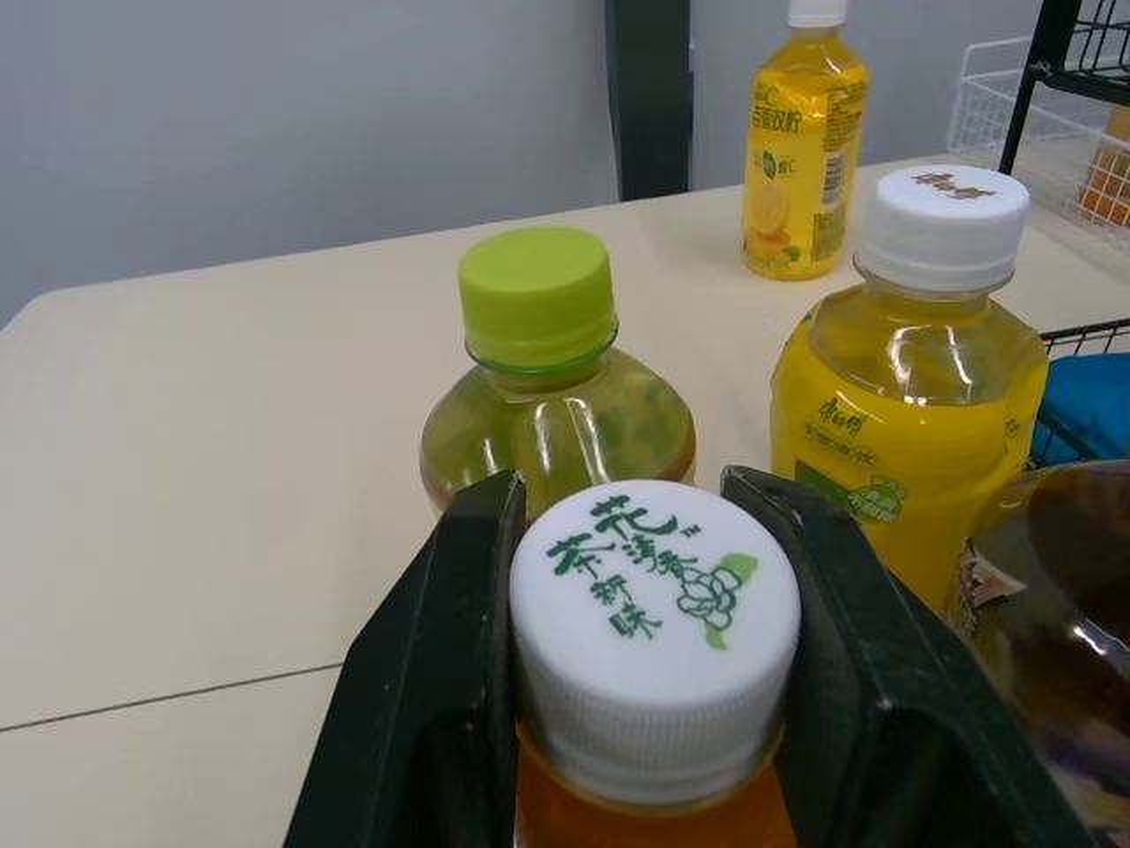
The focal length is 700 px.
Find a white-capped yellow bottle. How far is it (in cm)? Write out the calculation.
Position in the image: (806, 106)
Edges: (748, 131), (859, 146)
Apparent size = √((859 − 748)² + (146 − 131)²) = 112 px
Real size ≈ 6.3 cm
Distance = focal length × real size / apparent size = 700 × 6.3 / 112 = 39.4 cm
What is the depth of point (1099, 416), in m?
0.212
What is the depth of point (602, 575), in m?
0.073
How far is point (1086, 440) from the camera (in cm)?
21.1
